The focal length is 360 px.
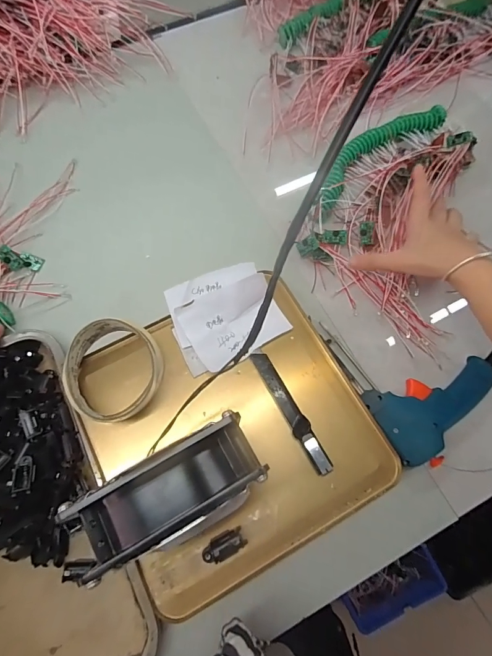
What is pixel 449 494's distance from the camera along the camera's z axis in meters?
0.382

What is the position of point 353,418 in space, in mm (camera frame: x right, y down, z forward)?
(99, 84, 335)

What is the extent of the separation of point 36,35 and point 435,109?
0.563 meters

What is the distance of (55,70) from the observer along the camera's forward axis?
0.512 m

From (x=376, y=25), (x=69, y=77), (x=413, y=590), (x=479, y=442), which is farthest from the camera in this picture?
(x=413, y=590)

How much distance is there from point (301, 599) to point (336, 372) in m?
0.217

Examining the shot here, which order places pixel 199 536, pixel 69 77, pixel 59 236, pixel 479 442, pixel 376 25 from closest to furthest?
pixel 199 536 < pixel 479 442 < pixel 59 236 < pixel 69 77 < pixel 376 25

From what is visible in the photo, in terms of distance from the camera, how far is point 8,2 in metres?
0.511

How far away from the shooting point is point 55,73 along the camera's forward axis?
20.29 inches

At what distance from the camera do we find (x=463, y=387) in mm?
398

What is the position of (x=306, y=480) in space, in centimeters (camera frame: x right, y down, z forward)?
(5.3, 13.5, 31.7)

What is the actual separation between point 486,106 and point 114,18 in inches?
22.55

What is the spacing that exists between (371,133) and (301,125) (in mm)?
97

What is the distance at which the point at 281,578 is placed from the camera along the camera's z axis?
347mm

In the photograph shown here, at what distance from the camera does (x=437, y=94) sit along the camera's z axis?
1.858 feet

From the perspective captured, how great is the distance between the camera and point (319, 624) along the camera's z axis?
1.634ft

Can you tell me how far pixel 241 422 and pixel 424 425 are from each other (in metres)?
0.195

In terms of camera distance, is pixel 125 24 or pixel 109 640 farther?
pixel 125 24

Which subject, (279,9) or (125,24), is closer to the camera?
(125,24)

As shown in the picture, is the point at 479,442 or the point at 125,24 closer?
the point at 479,442

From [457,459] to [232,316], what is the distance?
0.288 meters

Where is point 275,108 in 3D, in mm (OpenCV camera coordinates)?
(43, -317, 533)

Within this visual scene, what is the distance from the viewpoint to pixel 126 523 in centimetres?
21.2
